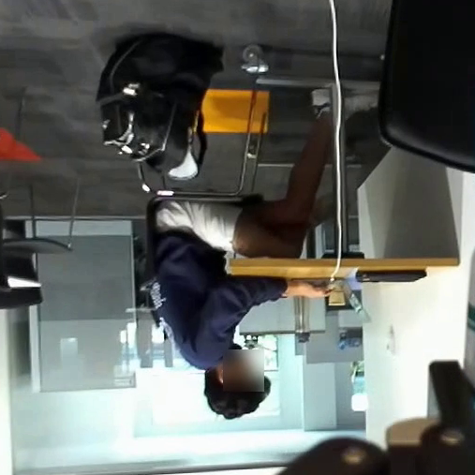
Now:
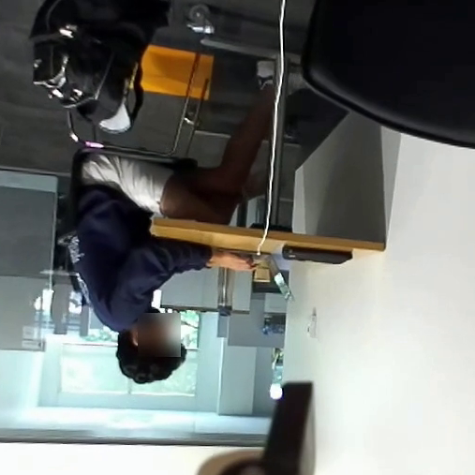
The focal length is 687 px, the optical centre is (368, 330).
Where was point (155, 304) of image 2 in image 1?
[236, 338]
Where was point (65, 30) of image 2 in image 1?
[128, 89]
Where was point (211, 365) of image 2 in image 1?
[292, 383]
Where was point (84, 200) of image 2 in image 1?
[161, 247]
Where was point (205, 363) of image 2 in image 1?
[286, 381]
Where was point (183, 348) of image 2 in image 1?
[266, 380]
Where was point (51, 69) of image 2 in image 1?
[118, 128]
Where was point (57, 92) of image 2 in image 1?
[127, 148]
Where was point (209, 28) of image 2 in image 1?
[263, 67]
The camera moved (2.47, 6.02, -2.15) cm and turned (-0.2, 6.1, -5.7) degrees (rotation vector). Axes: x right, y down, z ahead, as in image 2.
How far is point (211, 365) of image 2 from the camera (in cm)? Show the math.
Same point in image 1: (292, 383)
Lens distortion: small
Corrected for the turn = (292, 383) rotated by (0.2, -6.1, 5.7) degrees = (212, 370)
Shift in y = 370 - 365 = 5 px, too small to triangulate
Depth by eye ≈ 576.0 cm
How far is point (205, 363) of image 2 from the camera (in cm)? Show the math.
Same point in image 1: (286, 381)
Lens distortion: small
Corrected for the turn = (286, 381) rotated by (0.2, -6.1, 5.7) degrees = (206, 367)
Shift in y = 367 - 363 = 4 px, too small to triangulate
Depth by eye ≈ 575.0 cm
